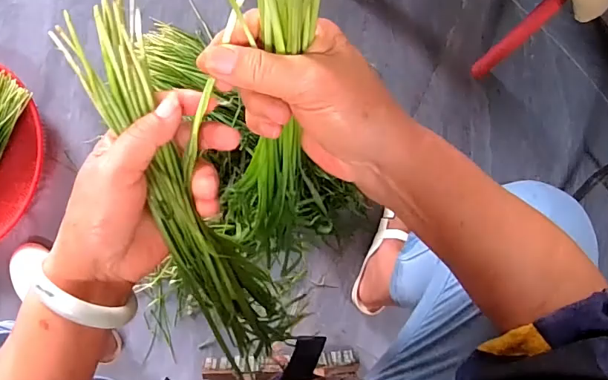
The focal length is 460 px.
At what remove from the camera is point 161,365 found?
0.70 m

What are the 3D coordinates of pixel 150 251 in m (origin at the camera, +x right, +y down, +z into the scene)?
(-0.098, 0.040, 0.280)

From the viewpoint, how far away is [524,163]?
844 millimetres

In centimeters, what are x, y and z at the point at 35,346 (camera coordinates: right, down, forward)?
(-16.1, 9.7, 23.2)

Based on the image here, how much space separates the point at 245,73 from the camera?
0.24 metres

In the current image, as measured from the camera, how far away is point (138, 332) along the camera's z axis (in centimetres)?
70.3

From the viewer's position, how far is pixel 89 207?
0.799ft

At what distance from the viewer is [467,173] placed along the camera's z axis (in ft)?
0.87

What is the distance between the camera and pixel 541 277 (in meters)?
0.27

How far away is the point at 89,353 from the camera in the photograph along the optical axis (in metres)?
0.26

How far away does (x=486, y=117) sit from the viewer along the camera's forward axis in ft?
2.71

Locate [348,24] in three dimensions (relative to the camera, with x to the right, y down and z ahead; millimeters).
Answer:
(95, -290, 777)
